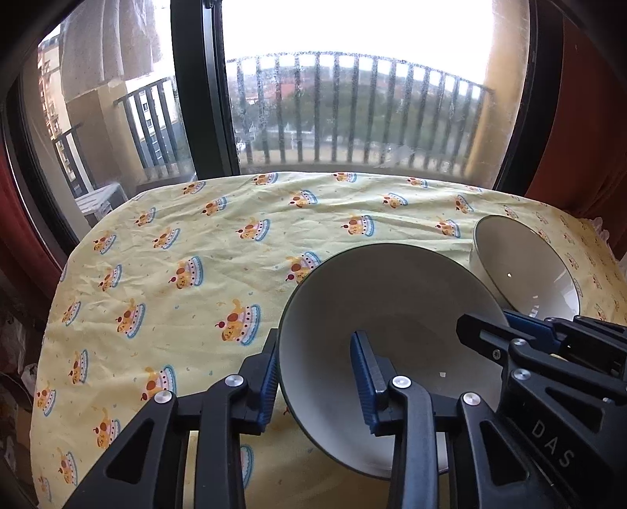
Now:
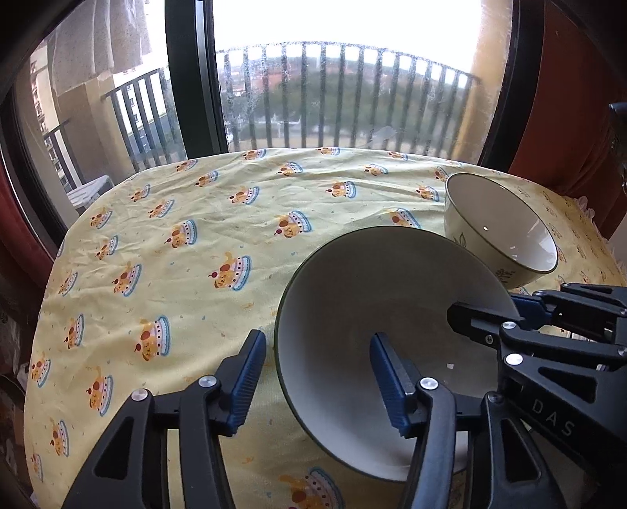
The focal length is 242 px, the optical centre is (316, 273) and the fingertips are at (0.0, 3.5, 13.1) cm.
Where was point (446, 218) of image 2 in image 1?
[471, 264]
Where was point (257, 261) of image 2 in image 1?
[267, 312]
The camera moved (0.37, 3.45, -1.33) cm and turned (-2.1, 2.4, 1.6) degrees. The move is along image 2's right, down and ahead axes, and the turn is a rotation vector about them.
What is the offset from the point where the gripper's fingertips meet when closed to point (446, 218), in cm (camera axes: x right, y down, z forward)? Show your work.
In image 1: (471, 264)
Lens distortion: too large to triangulate
Depth by eye ≈ 16.5 cm
Right of the camera ≈ 10.1 cm
Down from the camera ≈ -4.3 cm
From the fingertips = (right, down, depth) - fingertips = (10.1, -4.3, 16.5) - (0.0, 3.5, 13.1) = (10.1, -7.8, 3.4) cm
Would closing now pinch that exact spot? no
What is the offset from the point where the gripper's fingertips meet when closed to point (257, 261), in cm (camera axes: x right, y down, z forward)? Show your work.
In image 1: (267, 312)
Lens distortion: small
Without the rotation = (267, 312) rotated by (2.1, -2.4, -1.6) degrees = (258, 305)
Shift in y = 305 - 261 = 44 px
Pixels from centre = 305 - 273 = 32 px
Depth = (focal length · move down - pixels from centre · move ahead) / shift = (242 · 3.45 - 32 · (-1.33)) / 44 = (834.9 - (-42.56)) / 44 = 877.46 / 44 = 19.9 cm
Right of the camera ≈ -5.0 cm
Down from the camera ≈ -1.1 cm
From the fingertips = (right, down, depth) - fingertips = (-5.0, -1.1, 19.9) - (0.0, 3.5, 13.1) = (-5.0, -4.6, 6.8) cm
Would closing now pinch that exact spot? no
